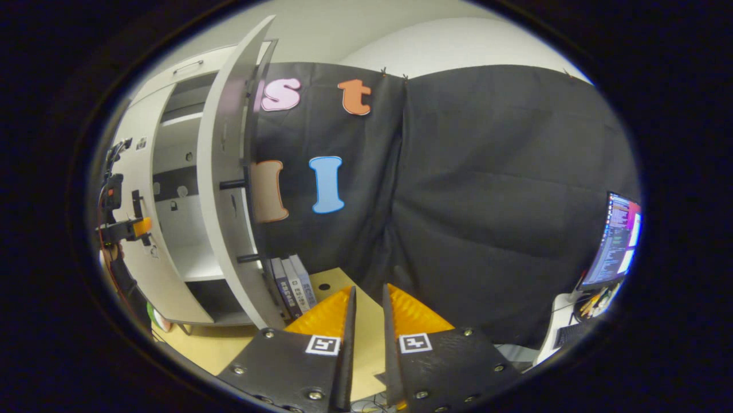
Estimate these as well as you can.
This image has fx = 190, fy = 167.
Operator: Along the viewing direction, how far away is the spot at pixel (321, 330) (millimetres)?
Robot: 80 millimetres
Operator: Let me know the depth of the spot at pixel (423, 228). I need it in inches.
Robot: 35.5 inches
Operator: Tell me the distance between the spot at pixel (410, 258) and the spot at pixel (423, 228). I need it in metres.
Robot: 0.243 metres
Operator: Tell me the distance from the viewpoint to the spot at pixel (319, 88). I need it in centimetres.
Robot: 72.6 centimetres
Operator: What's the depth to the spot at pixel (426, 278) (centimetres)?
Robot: 90.4 centimetres
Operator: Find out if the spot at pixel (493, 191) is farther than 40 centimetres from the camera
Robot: yes
